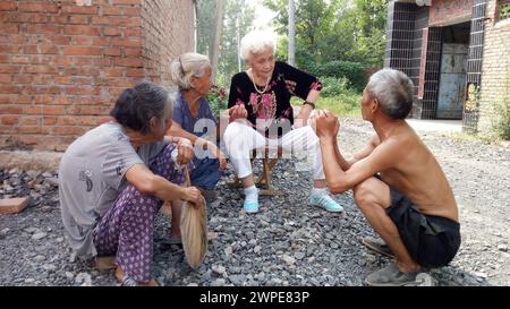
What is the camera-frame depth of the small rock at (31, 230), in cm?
314.8
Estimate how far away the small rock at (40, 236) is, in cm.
305.9
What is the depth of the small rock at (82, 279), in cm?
244.7
